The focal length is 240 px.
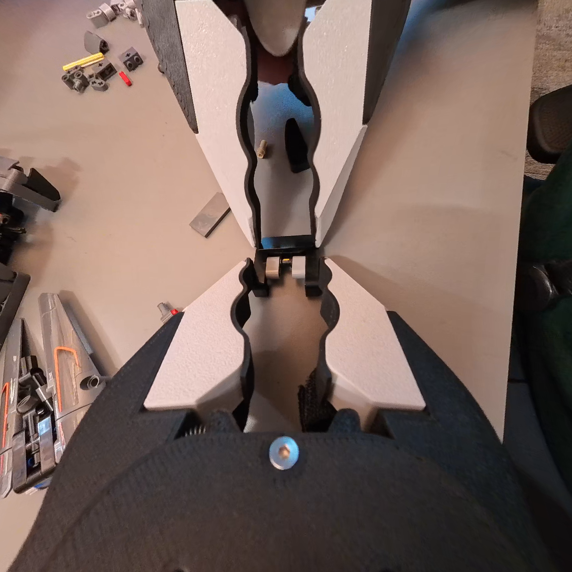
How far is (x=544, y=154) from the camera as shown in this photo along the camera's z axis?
0.216m

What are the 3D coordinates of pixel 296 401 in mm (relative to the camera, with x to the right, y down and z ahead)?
(6, 66, 136)

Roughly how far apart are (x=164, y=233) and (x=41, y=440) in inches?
5.31

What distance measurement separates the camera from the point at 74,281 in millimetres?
172

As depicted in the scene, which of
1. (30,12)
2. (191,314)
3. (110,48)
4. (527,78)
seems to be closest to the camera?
(191,314)

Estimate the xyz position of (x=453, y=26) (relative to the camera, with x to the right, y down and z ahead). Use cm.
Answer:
(12.8, -19.9, 18.4)

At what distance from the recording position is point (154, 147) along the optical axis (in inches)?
7.58

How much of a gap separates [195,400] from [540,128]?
34.2 cm

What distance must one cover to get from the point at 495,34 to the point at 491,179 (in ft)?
0.404

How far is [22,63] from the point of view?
9.39 inches

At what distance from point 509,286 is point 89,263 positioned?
0.273m

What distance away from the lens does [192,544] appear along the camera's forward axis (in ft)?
0.126

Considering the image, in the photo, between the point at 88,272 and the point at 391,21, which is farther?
the point at 88,272

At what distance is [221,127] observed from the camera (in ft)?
0.349

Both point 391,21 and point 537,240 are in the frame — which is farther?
point 537,240

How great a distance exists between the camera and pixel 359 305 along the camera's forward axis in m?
0.096

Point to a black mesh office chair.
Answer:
(548, 130)

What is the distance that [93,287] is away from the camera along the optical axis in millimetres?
169
